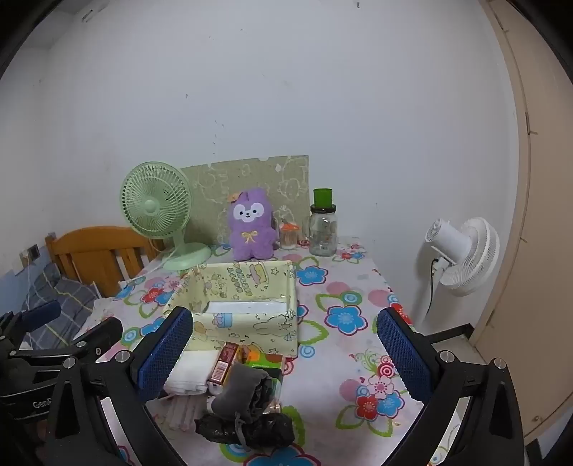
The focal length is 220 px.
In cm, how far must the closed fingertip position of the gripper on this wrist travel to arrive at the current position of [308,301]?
32.8

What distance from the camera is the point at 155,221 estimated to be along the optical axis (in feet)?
1.639

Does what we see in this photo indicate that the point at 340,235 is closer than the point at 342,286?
No

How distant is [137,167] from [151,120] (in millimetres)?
296

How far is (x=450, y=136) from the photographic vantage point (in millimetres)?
581

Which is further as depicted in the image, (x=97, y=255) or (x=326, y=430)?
(x=97, y=255)

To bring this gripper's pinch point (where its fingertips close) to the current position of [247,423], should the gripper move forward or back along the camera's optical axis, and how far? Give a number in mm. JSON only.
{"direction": "forward", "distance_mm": 53}

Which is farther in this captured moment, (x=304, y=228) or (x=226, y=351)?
(x=304, y=228)

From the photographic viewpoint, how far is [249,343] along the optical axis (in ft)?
0.961

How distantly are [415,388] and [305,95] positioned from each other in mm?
726

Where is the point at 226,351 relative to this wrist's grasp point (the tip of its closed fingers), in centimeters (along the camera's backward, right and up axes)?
(-14.0, -8.0, -10.8)

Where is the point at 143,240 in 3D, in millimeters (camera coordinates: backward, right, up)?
(-718, -537, 20)

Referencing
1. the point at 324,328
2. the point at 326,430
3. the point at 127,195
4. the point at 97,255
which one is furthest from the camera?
the point at 97,255

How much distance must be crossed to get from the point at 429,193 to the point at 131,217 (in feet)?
3.203

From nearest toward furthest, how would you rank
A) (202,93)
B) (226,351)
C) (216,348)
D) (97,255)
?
1. (226,351)
2. (216,348)
3. (202,93)
4. (97,255)

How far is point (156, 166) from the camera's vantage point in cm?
45.7

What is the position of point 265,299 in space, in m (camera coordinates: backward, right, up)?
(-0.432, -0.038, -0.108)

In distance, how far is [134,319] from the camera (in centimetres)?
39.2

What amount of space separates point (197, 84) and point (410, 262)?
3.360ft

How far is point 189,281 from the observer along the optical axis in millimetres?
373

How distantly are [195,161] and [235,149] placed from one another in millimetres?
143

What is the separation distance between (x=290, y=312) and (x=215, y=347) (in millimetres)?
132

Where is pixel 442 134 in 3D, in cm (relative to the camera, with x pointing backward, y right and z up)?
(-58.3, 58.4, 41.2)

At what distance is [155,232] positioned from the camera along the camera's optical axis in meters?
0.523

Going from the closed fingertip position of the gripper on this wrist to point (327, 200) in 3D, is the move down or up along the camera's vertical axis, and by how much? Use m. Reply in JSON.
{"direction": "up", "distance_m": 0.156}

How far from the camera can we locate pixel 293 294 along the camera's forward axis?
0.310 metres

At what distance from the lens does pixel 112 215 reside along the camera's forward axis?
71.7cm
